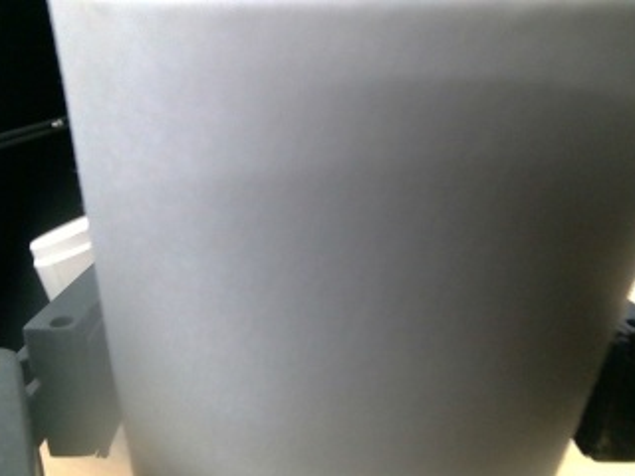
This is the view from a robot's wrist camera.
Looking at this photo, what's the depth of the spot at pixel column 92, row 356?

3 inches

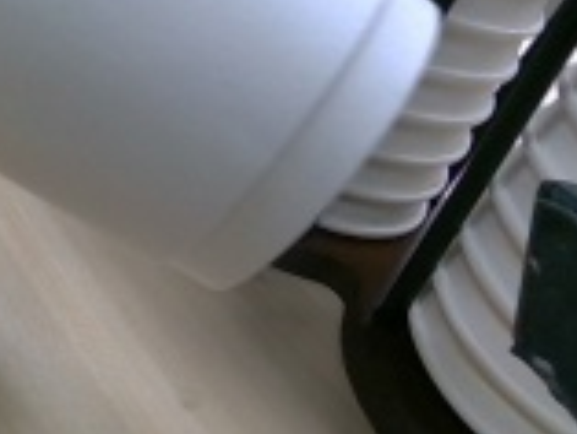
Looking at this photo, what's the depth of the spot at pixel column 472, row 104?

9 inches

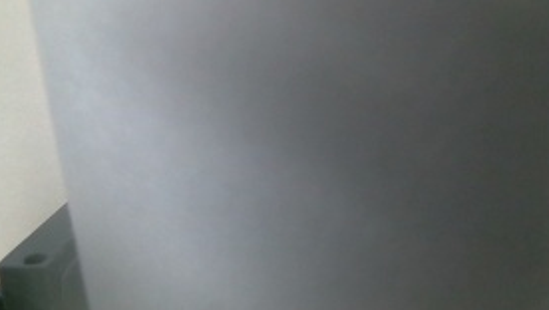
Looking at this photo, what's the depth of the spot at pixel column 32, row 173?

5 inches

